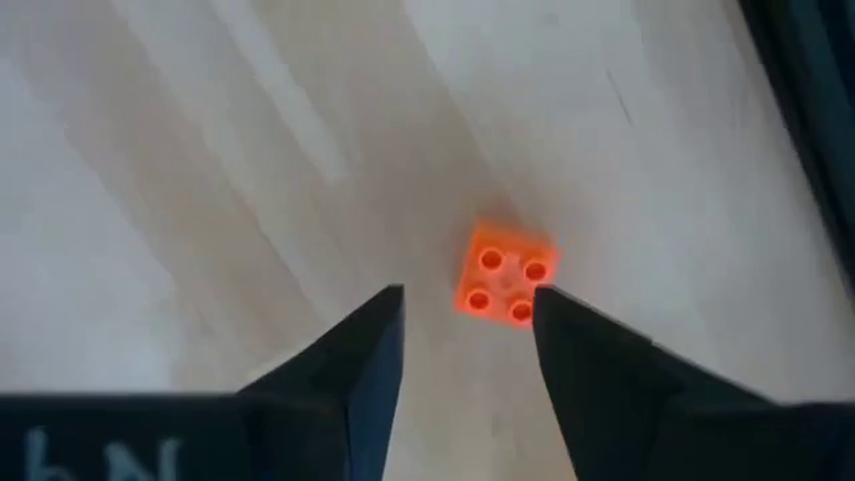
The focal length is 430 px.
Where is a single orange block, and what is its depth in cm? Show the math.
Position in the image: (505, 275)
Opposite edges: (495, 319), (518, 227)
Apparent size = sqrt((518 - 495)^2 + (319 - 227)^2) = 95 px
True size: about 3.8 cm
Distance from the camera = focal length * true size / apparent size = 430 * 3.8 / 95 = 17.2 cm
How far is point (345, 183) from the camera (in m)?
0.18
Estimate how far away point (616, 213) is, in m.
0.17
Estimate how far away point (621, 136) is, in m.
0.17
